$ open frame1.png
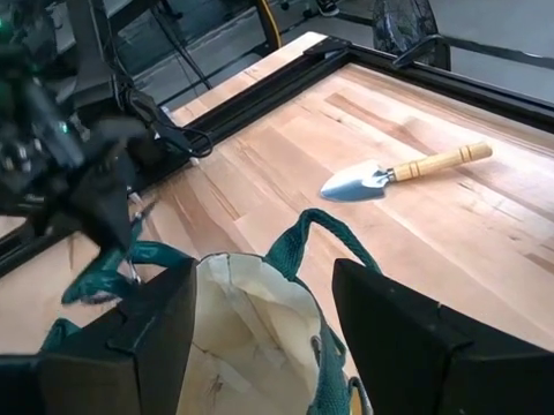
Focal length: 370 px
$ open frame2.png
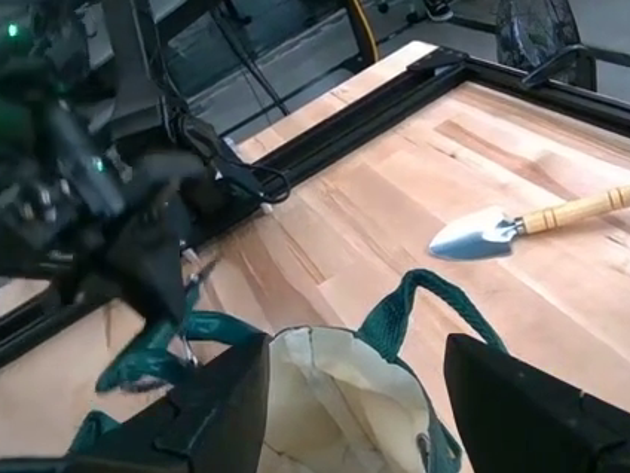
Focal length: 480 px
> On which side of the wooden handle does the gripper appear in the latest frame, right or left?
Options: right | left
left
